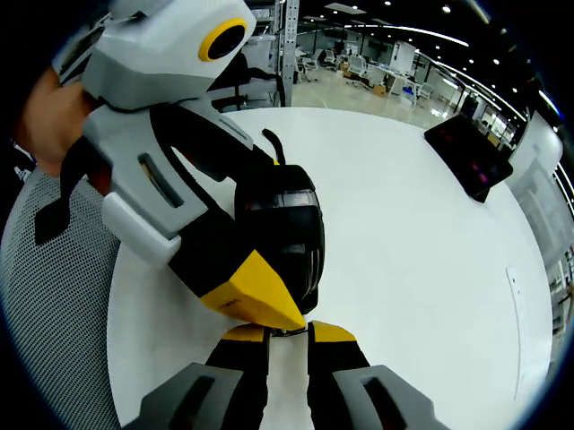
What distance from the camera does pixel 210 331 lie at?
0.128 meters

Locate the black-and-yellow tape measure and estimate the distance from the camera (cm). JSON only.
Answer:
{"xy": [284, 224], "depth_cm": 8.1}

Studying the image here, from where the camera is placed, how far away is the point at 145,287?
0.141m

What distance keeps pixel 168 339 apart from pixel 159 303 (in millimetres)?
35

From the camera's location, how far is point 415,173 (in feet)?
0.811

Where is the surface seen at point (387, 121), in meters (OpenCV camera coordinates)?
(0.239, -0.259, 0.361)

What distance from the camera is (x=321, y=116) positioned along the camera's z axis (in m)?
0.339

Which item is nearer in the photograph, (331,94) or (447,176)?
(447,176)

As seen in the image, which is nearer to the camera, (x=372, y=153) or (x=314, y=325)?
(x=314, y=325)

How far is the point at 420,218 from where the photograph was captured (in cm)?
19.8

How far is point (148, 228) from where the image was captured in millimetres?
48

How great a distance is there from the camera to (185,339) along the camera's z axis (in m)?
0.120

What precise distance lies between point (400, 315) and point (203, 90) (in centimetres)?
23.4

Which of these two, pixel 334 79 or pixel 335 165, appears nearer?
pixel 335 165

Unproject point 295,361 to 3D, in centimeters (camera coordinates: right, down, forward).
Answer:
(0.5, 10.1, 11.8)

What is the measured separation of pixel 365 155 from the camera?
0.259 metres

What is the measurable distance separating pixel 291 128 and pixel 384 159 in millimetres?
166

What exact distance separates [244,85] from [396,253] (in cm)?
91.9
